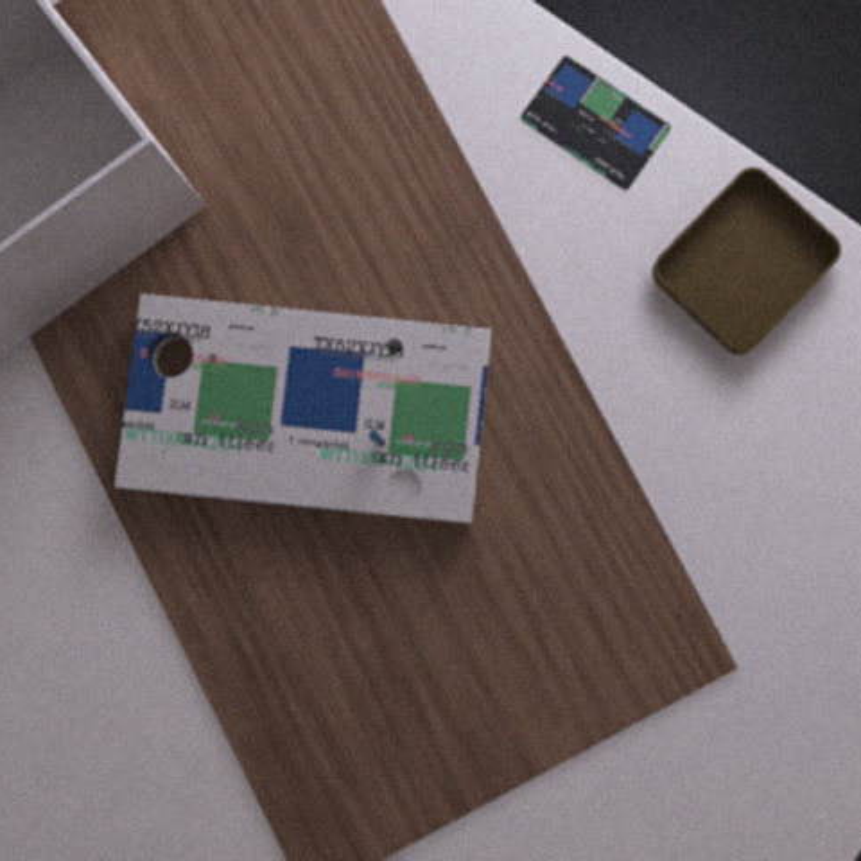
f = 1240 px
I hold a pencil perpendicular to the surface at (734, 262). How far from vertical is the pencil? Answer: About 0 deg.
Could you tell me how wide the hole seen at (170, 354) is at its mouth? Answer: About 3 centimetres.
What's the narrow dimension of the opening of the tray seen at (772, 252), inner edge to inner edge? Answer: About 8 centimetres.
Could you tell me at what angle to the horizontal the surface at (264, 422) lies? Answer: About 0 deg.
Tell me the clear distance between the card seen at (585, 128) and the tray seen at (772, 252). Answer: About 5 centimetres.
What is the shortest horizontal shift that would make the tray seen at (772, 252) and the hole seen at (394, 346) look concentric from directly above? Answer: About 23 centimetres.
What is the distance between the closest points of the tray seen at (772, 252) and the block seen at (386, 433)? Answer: About 11 centimetres.
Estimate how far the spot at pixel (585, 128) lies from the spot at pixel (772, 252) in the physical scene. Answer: About 15 centimetres.
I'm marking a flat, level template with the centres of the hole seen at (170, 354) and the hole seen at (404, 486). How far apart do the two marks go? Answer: About 17 centimetres.
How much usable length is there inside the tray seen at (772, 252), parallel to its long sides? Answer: About 9 centimetres.
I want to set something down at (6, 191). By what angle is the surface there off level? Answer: About 0 deg.
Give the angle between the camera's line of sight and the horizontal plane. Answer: About 83 deg.
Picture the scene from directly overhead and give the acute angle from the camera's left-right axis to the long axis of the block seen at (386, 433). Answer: About 6 deg.
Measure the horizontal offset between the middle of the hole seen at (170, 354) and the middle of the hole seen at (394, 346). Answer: About 14 centimetres.
